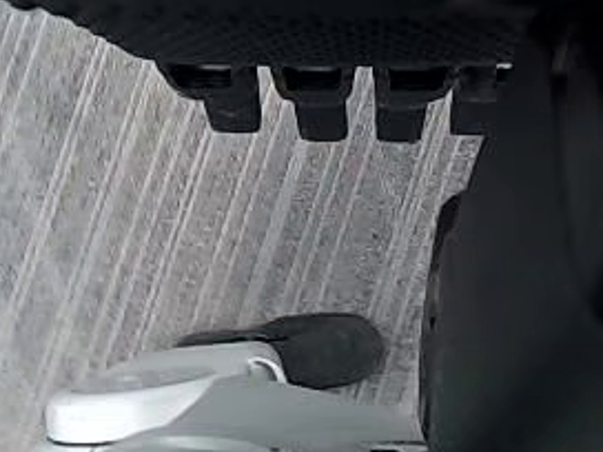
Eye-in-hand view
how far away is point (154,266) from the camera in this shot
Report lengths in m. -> 0.607 m
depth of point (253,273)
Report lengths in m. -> 0.605 m
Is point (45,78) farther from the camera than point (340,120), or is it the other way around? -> point (45,78)
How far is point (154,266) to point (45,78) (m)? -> 0.194 m
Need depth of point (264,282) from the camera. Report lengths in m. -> 0.604 m
